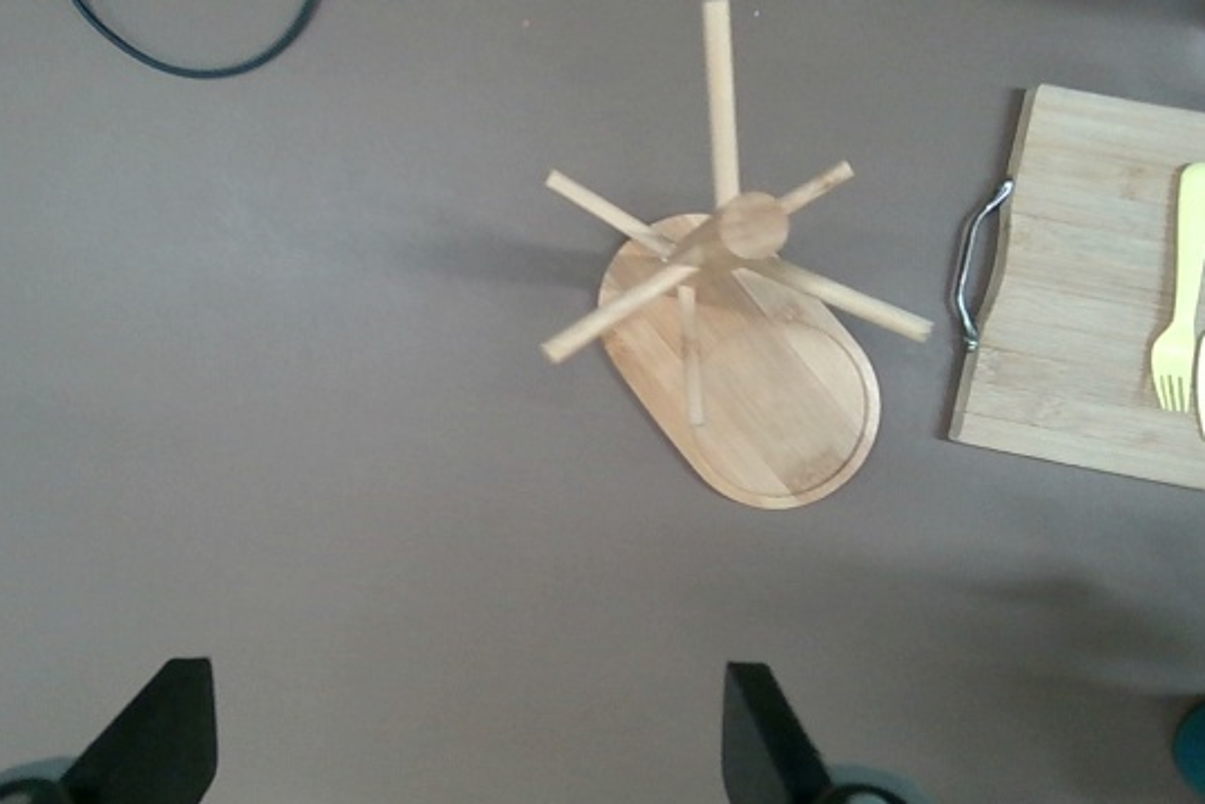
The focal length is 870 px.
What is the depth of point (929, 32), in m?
0.572
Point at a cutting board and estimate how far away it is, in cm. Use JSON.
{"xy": [1074, 313], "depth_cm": 56.2}
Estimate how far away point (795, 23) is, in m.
0.577
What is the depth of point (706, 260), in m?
0.352
